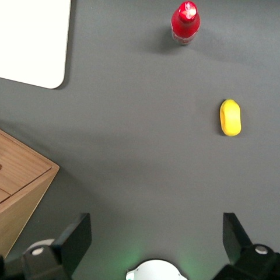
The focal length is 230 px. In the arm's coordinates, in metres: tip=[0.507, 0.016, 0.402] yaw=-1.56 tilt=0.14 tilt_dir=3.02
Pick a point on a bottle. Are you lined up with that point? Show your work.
Bottle: pixel (185, 21)
Where the gripper would land: (167, 117)
Gap right in the image ≈ 0.034 m
Gap up in the image ≈ 0.174 m
Image right, in the arm's axes = (cos(yaw), sin(yaw)) = (cos(-1.56), sin(-1.56)) = (0.011, -1.000)
Image up, in the arm's axes = (-sin(yaw), cos(yaw)) = (1.000, 0.011)
Move = gap right × image right + gap up × image up = 0.034 × (0.011, -1.000) + 0.174 × (1.000, 0.011) = (0.174, -0.032) m
Target = tip + move = (0.507, 0.016) + (0.174, -0.032) = (0.681, -0.016) m
Length of the move = √(0.174² + (-0.032)²) = 0.177 m
Lined up (within 0.02 m)? 0.177 ≥ 0.02, so no
